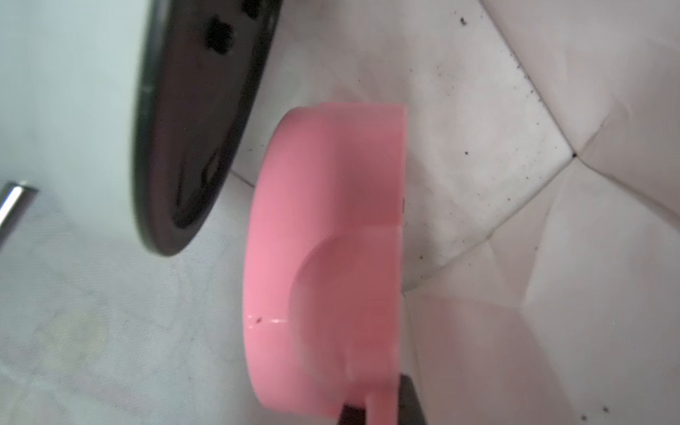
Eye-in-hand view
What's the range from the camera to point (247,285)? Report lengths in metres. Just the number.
0.089
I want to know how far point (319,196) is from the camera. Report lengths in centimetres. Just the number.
9.0
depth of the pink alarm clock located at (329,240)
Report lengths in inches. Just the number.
3.4
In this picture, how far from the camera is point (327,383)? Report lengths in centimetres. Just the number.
8.3
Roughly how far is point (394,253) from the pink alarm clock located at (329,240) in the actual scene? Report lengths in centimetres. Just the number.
1.6
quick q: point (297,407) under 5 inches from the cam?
Yes.
